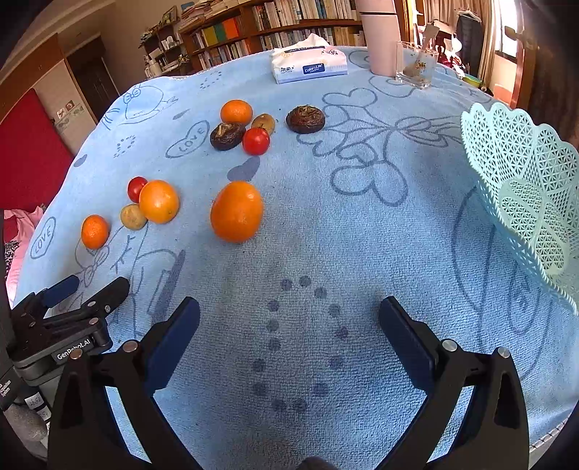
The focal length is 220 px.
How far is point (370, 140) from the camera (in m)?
0.188
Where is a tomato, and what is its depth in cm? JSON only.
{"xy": [256, 139], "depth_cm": 19.3}
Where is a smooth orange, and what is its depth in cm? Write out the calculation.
Pixel: (238, 206)
Opposite edges: (226, 241), (247, 183)
Apparent span = √((247 − 226)² + (241 − 183)²) = 62 px
True span ≈ 4.0 cm
Depth = focal length × true span ÷ apparent span = 220 × 4.0 ÷ 62 = 14.2 cm
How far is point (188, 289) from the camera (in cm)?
13.8
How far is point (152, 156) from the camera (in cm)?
26.2
